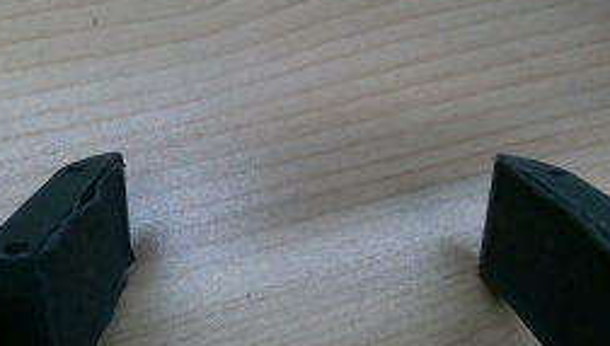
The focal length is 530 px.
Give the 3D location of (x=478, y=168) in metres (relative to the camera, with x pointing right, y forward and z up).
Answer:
(0.038, 0.120, 0.001)

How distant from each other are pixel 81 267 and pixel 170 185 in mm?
43

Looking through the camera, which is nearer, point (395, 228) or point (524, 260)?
point (524, 260)

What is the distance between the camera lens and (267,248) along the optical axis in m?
0.107

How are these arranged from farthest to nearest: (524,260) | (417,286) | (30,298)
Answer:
(417,286), (524,260), (30,298)

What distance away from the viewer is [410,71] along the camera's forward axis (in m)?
0.131

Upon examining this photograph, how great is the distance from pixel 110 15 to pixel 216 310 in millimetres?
82

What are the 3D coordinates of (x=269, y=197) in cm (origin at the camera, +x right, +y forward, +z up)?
(-0.8, 11.2, -0.5)

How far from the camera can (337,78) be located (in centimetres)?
12.8

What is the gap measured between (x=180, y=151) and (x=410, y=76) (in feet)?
0.191

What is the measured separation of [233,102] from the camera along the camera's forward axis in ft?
0.402

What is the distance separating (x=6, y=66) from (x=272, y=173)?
7.2cm

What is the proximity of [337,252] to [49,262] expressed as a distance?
0.060 meters

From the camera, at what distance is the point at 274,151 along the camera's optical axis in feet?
0.385

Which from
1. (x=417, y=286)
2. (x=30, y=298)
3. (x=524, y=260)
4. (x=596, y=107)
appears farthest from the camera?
(x=596, y=107)

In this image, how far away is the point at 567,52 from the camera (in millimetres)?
138

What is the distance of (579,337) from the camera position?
2.98 inches

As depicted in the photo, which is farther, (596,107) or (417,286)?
(596,107)

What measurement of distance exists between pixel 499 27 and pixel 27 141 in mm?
120

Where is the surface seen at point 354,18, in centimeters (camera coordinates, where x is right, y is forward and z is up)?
(1.3, 13.7, 4.0)

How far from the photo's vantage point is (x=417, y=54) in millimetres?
134

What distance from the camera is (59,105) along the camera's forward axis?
0.388ft

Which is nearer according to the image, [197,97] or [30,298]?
[30,298]
